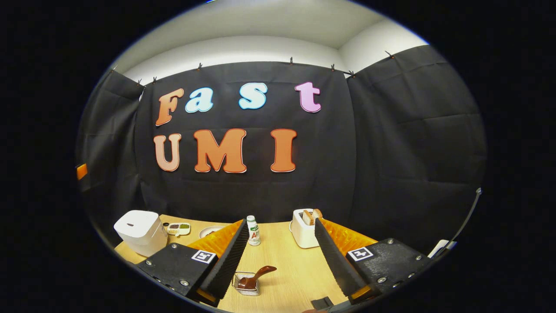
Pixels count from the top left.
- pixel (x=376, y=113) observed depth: 76 centimeters
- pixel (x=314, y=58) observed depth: 98 centimeters
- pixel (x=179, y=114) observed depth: 80 centimeters
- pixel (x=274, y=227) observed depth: 73 centimeters
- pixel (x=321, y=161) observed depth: 96 centimeters
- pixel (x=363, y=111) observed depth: 88 centimeters
